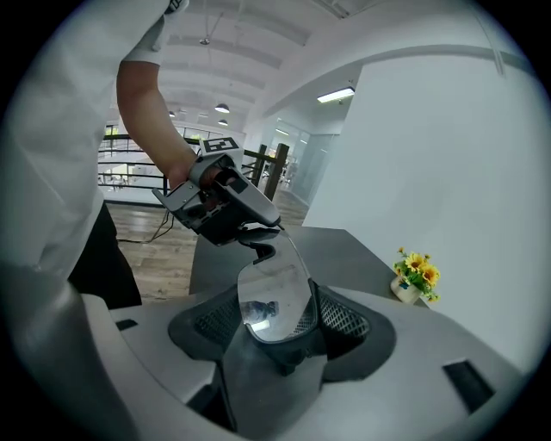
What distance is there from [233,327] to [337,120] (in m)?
3.902

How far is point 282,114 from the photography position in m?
3.116

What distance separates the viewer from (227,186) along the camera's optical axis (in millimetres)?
161

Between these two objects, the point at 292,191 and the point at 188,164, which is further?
the point at 292,191

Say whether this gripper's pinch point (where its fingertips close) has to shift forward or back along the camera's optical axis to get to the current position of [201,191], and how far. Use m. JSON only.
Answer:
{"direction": "forward", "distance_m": 0.066}

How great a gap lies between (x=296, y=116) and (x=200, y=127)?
3.937 m

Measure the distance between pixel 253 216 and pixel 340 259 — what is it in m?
0.434

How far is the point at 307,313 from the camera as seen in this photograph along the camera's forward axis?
8.0 centimetres

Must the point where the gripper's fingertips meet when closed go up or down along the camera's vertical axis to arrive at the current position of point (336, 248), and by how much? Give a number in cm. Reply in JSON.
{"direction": "down", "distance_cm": 6.8}

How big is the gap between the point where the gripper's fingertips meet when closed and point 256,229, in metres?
0.084

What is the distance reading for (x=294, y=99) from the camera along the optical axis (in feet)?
5.486

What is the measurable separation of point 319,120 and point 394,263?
422.0cm

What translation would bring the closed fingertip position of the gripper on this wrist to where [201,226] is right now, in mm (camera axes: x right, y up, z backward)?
(-116, 44, -86)

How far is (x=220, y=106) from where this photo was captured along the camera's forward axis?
9.935ft

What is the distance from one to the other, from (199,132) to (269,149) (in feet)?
11.496

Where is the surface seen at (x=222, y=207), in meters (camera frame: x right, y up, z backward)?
(-0.084, 0.020, -0.189)

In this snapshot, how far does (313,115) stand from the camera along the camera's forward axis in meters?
3.197

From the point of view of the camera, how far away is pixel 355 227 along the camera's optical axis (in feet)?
2.348

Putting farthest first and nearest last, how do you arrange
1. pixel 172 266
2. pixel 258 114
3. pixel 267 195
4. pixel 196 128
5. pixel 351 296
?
pixel 196 128 → pixel 258 114 → pixel 267 195 → pixel 172 266 → pixel 351 296

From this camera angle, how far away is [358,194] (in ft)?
2.335

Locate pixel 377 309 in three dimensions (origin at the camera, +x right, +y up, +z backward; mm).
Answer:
(50, -45, -48)

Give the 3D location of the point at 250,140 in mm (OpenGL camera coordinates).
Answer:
(-884, 2630, -3892)

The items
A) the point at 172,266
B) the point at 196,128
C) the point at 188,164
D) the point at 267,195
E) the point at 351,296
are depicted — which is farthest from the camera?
the point at 196,128

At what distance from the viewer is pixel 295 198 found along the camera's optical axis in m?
4.005

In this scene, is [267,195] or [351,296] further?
[267,195]

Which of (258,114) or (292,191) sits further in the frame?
(292,191)

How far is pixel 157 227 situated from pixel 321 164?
3635 millimetres
